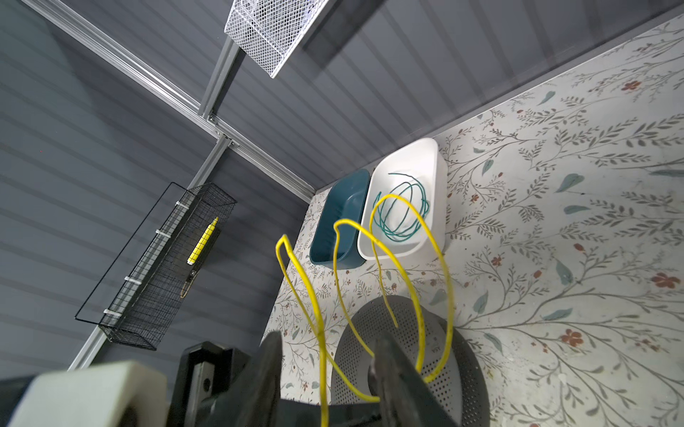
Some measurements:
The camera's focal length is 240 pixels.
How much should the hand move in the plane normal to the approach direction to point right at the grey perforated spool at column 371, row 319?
right 2.6 inches, then down 8.6 inches
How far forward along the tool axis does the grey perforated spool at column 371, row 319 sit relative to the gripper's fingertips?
7.6 inches
